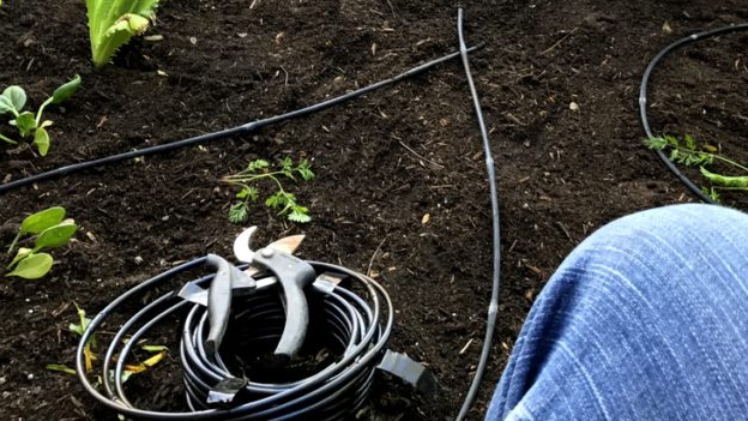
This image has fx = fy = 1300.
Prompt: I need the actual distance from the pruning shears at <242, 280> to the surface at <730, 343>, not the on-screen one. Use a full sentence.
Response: The pruning shears at <242, 280> and the surface at <730, 343> are 1.6 feet apart.

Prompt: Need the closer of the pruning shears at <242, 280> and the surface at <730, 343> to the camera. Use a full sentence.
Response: When the pruning shears at <242, 280> and the surface at <730, 343> are compared by distance to the camera, the closer is the surface at <730, 343>.

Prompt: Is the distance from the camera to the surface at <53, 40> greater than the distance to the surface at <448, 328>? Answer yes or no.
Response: Yes

